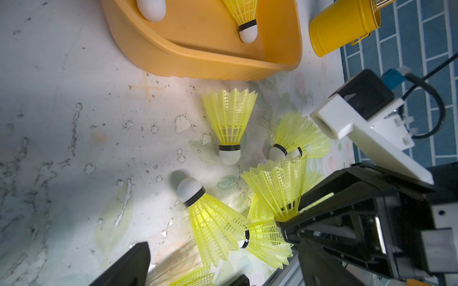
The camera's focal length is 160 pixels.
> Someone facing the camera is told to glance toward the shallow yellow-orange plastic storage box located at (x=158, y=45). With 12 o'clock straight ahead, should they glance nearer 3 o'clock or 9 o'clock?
3 o'clock
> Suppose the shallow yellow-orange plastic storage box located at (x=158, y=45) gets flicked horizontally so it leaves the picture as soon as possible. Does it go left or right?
Left
